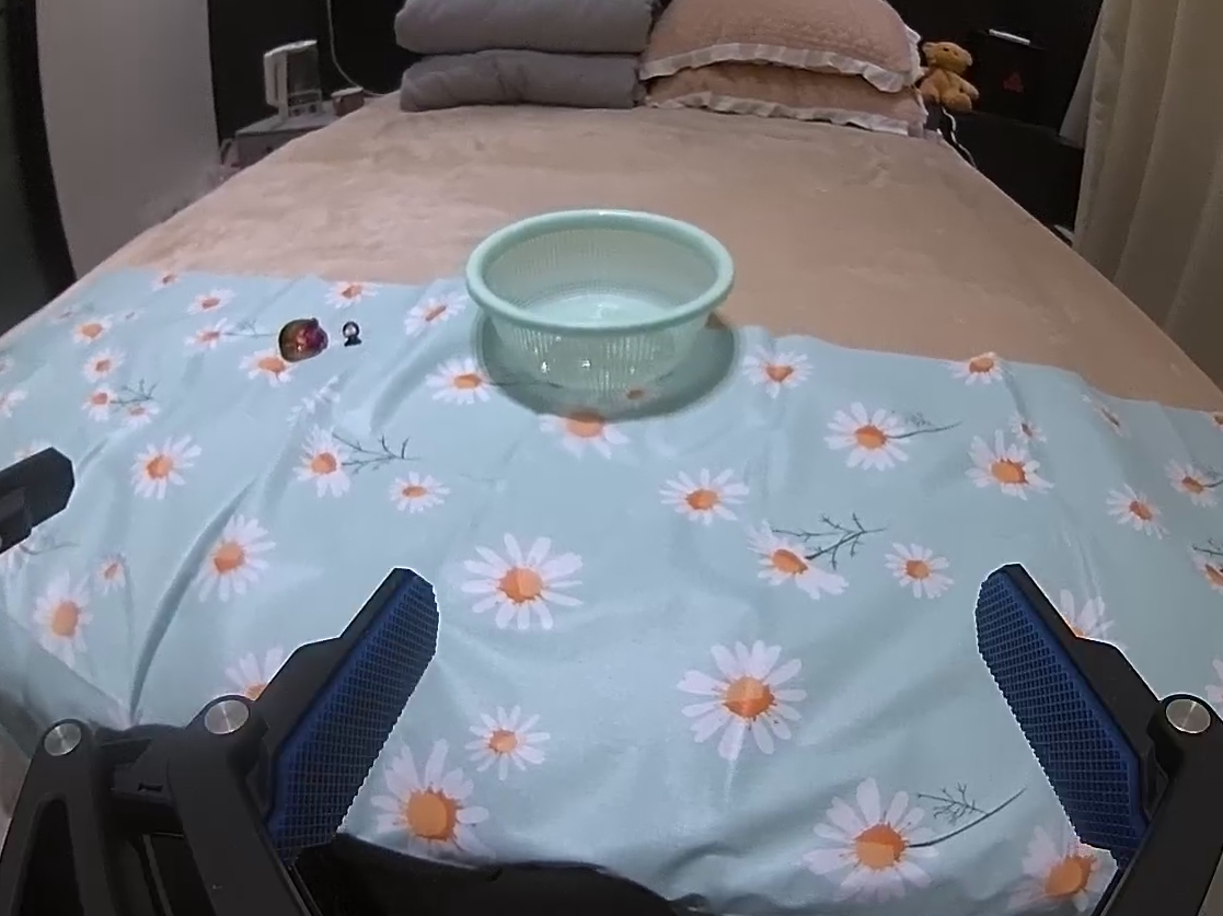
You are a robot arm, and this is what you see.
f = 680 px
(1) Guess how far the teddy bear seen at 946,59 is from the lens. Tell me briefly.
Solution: Roughly 169.2 cm.
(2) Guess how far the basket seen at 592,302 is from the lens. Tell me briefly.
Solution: Roughly 60.5 cm.
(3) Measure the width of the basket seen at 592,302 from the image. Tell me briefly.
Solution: Maybe 17.6 cm.
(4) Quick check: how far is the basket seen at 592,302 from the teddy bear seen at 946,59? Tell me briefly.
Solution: Just about 161.2 cm.
